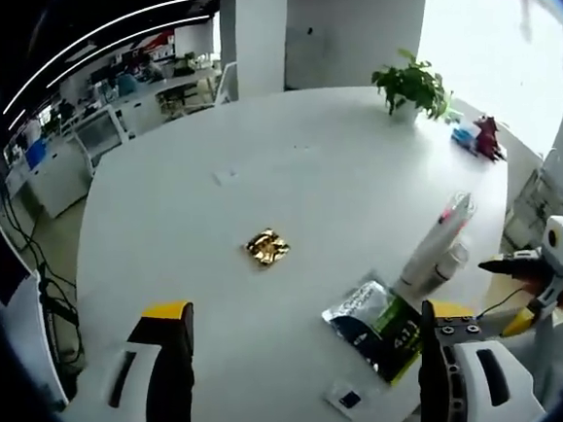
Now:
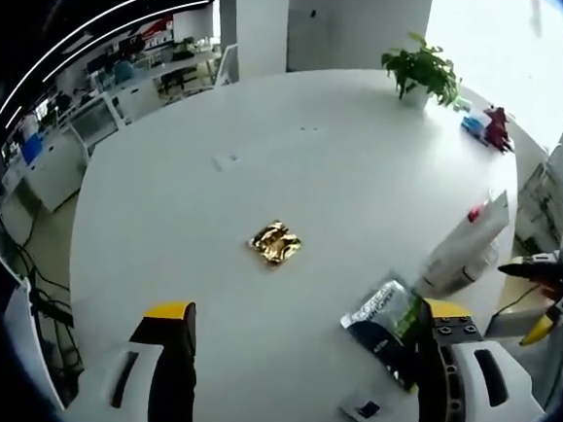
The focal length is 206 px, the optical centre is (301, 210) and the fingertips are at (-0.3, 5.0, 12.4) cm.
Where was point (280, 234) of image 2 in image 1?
[271, 240]
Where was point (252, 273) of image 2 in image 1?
[245, 274]
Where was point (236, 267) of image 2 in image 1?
[230, 270]
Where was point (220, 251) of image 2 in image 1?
[217, 255]
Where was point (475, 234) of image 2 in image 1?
[443, 234]
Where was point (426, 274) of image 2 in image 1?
[402, 275]
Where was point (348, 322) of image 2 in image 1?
[330, 316]
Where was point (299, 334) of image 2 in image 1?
[285, 326]
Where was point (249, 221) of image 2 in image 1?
[242, 228]
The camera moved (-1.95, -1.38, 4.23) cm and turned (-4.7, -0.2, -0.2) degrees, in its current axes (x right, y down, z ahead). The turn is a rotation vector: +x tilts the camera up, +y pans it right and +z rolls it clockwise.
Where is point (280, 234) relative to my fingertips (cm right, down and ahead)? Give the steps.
Same point in image 1: (271, 240)
Lens distortion: small
Without the rotation = (271, 240) rotated by (4.7, 0.2, 0.2) degrees = (272, 223)
Disparity in y = 223 − 234 = -11 px
Pixels from centre = 223 − 210 = 13 px
Depth = (focal length × move down − pixels from centre × move ahead) / disparity = (206 × (-1.38) − 13 × 4.23) / (-11) = (-284.28 − 54.99) / (-11) = -339.27 / (-11) = 30.8 cm
Right of the camera ≈ -3.3 cm
Down from the camera ≈ 3.6 cm
Offset = (right, down, depth) − fingertips = (-3.3, 3.6, 30.8) − (-0.3, 5.0, 12.4) = (-3.0, -1.4, 18.4) cm
If I closed now, would that point be between the fingertips? no
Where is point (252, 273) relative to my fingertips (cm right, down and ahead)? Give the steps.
Same point in image 1: (245, 274)
Lens distortion: small
Without the rotation = (245, 274) rotated by (4.7, 0.2, 0.2) degrees = (247, 256)
Disparity in y = 256 − 273 = -17 px
Pixels from centre = 256 − 210 = 46 px
Depth = (focal length × move down − pixels from centre × move ahead) / disparity = (206 × (-1.38) − 46 × 4.23) / (-17) = (-284.28 − 194.58) / (-17) = -478.86 / (-17) = 28.2 cm
Right of the camera ≈ -7.2 cm
Down from the camera ≈ 9.2 cm
Offset = (right, down, depth) − fingertips = (-7.2, 9.2, 28.2) − (-0.3, 5.0, 12.4) = (-6.9, 4.2, 15.8) cm
If I closed now, would that point be between the fingertips? no
